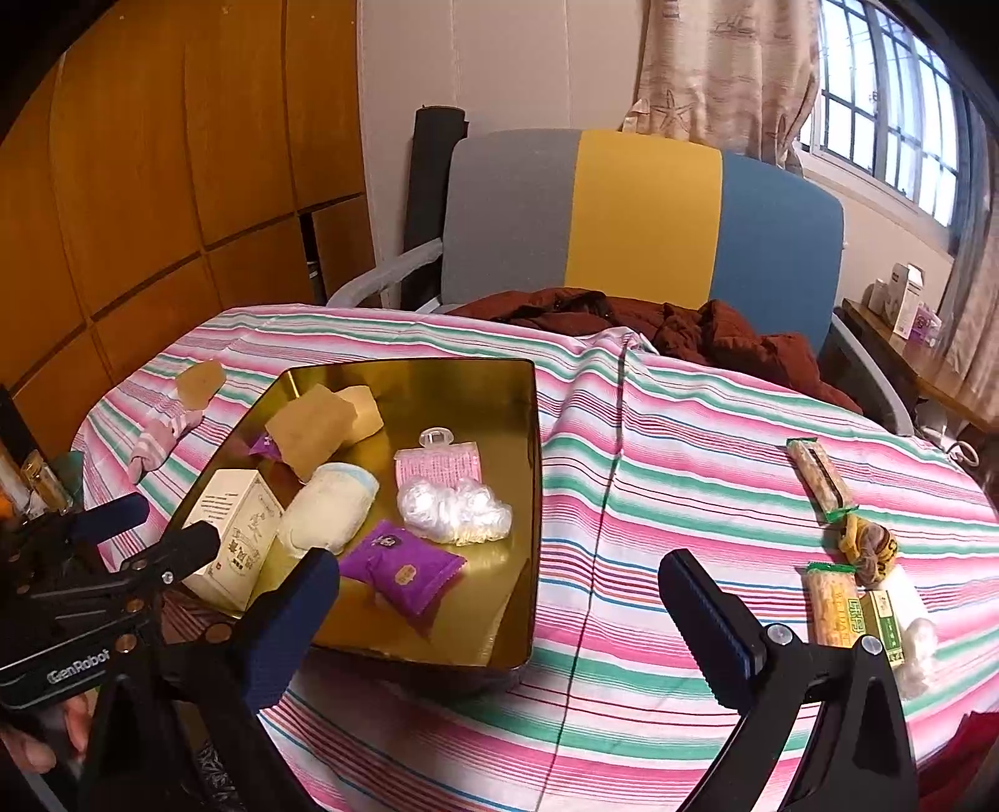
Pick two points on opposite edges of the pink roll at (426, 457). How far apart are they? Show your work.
Actual size ≈ 6.6 cm
Opposite edges: (394, 460), (479, 454)
Apparent size = √((479 − 394)² + (460 − 454)²) = 85 px
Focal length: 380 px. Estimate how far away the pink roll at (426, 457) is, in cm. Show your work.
Distance from the camera = focal length × actual size / apparent size = 380 × 6.6 / 85 = 29.5 cm
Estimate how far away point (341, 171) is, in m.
1.115
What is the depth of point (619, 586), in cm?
23.8
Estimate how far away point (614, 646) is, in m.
0.204
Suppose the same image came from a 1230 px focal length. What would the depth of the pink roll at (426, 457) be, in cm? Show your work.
Distance from the camera = focal length × actual size / apparent size = 1230 × 6.6 / 85 = 95.5 cm
